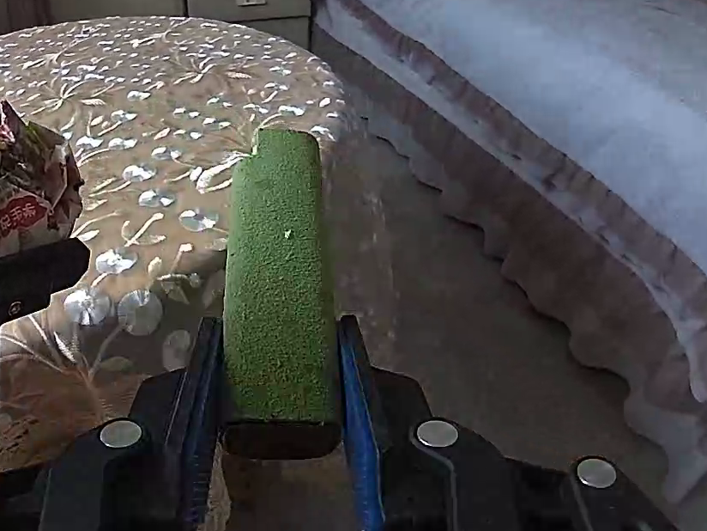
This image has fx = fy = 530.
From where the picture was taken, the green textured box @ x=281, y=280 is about 0.12 m away.
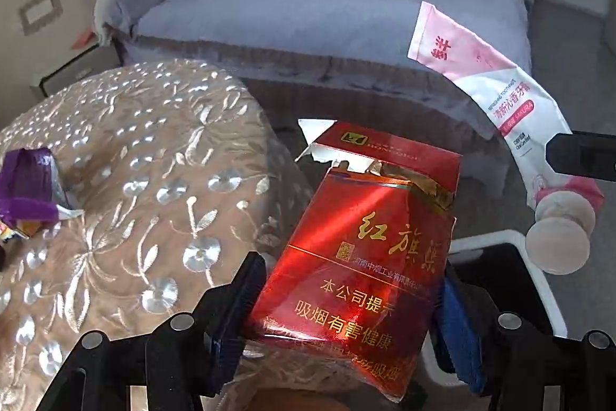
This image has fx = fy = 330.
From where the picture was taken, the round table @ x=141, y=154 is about 0.25 m away.
